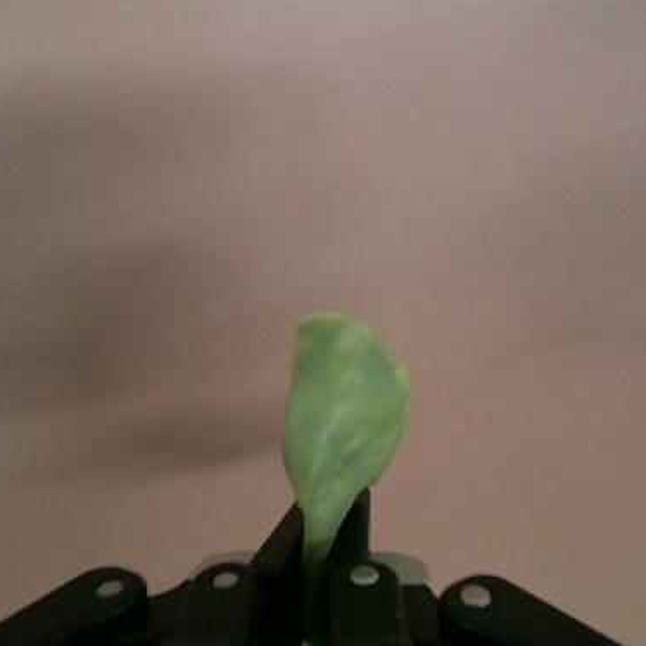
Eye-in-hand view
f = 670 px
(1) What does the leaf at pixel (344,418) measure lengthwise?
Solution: roughly 5.2 centimetres
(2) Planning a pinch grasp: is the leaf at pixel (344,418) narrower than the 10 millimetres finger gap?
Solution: no
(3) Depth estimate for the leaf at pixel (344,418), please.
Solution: roughly 14.4 centimetres
